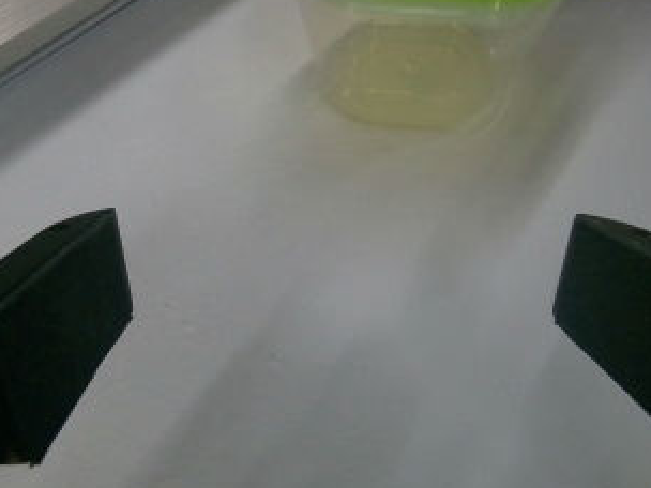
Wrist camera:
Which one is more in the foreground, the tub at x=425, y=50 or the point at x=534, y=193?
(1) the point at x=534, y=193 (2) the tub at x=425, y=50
1

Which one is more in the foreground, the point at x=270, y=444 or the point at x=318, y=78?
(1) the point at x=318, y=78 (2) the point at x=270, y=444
2

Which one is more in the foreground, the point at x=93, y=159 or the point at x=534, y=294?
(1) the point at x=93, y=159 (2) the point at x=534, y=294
2

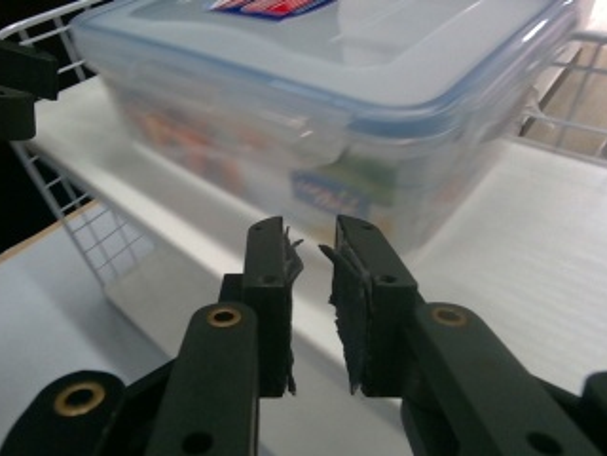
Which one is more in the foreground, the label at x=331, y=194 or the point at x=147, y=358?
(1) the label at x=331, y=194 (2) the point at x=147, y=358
1

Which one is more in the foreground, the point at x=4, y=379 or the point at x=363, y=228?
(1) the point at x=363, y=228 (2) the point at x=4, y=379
1

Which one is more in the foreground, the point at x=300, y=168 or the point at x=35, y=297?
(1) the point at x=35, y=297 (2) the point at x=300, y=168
2

